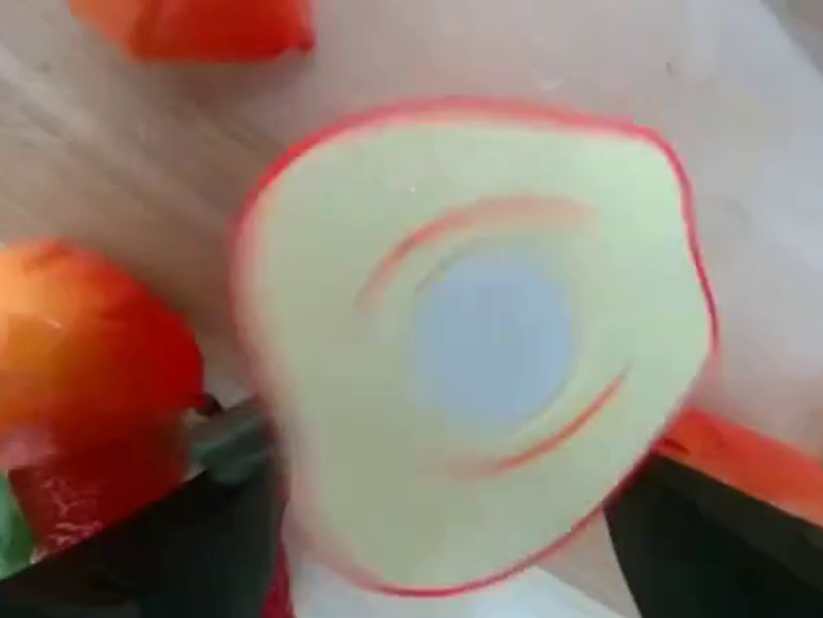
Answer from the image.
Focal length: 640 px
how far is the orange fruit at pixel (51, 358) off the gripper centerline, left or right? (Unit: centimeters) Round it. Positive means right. -5
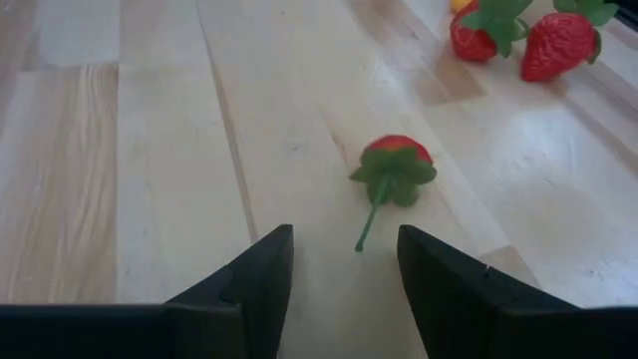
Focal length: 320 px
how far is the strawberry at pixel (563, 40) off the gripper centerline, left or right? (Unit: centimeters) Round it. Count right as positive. 11
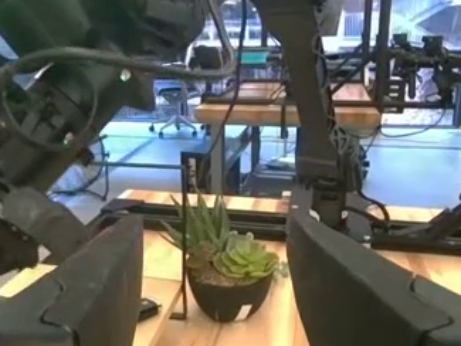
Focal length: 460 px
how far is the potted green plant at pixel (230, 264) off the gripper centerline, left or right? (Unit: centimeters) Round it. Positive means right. 4
